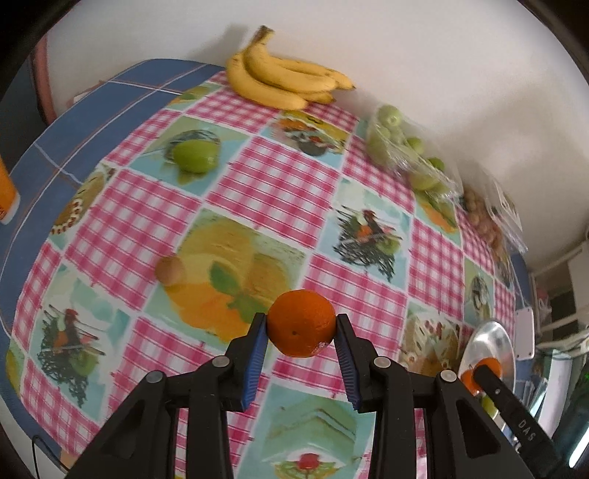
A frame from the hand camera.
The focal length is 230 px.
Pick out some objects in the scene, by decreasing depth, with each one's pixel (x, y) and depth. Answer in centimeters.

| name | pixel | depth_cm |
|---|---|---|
| plastic bag of nuts | [478, 215] | 36.0 |
| green fruit | [436, 162] | 33.7 |
| green fruit | [416, 143] | 32.9 |
| green fruit | [418, 181] | 30.6 |
| green fruit | [389, 116] | 29.4 |
| green fruit | [377, 150] | 28.9 |
| plastic bag of green fruit | [413, 165] | 28.0 |
| yellow banana bunch | [258, 76] | 27.3 |
| green fruit | [390, 245] | 26.2 |
| green fruit | [196, 156] | 19.9 |
| brown round nut | [170, 271] | 15.9 |

